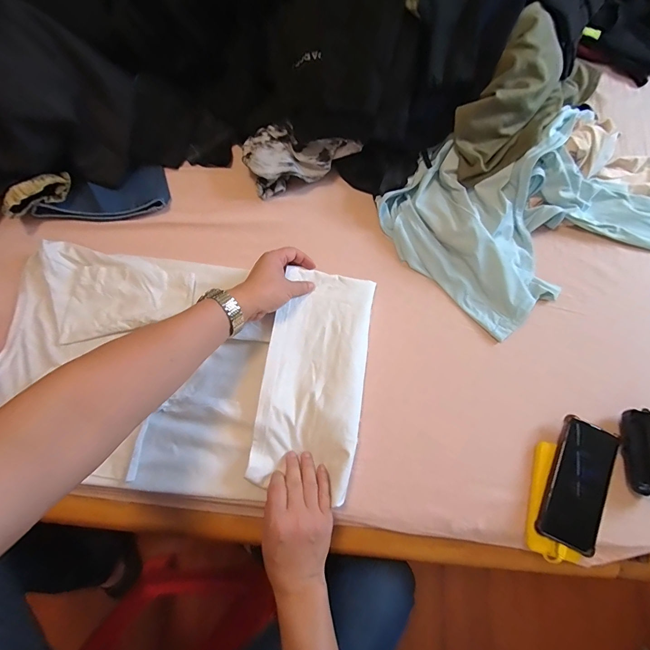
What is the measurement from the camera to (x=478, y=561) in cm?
51.3

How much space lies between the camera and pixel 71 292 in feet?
1.884

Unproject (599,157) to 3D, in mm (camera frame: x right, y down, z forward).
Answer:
(439, -268, 567)

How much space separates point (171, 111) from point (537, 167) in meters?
0.598

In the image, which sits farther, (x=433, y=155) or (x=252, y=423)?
(x=433, y=155)

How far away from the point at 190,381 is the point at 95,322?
7.08 inches

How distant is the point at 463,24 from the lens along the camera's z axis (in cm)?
50.6

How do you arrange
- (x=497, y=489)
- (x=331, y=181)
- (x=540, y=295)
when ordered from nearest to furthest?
(x=497, y=489), (x=540, y=295), (x=331, y=181)

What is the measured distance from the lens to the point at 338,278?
57.4cm

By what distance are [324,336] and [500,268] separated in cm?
29.3

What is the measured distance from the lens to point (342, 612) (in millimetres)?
482

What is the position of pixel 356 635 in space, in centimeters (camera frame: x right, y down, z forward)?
(4.1, 40.5, 46.3)

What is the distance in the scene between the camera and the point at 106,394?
331mm

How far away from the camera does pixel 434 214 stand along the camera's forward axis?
1.905 ft

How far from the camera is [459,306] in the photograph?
57.3 centimetres

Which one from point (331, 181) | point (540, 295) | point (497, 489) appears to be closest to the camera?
point (497, 489)

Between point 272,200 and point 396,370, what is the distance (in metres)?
0.363

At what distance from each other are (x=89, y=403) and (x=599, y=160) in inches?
30.56

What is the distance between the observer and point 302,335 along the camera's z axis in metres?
0.543

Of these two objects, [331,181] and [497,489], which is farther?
[331,181]

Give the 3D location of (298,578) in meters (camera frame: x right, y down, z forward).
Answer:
(-0.031, 0.293, 0.412)

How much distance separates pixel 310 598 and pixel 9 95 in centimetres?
78.0
